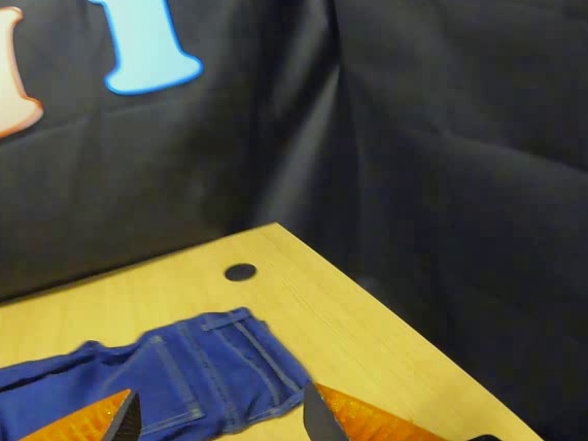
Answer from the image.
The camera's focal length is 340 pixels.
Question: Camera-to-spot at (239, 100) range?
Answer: 23.2 inches

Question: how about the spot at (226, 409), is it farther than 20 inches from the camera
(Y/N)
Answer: N

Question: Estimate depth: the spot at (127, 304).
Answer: 18.3 inches

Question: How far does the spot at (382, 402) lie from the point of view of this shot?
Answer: 11.4 inches

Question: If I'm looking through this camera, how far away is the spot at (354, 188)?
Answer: 32.6 inches

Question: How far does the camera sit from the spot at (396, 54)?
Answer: 23.9 inches

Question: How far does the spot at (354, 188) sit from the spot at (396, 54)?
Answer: 15.4 inches

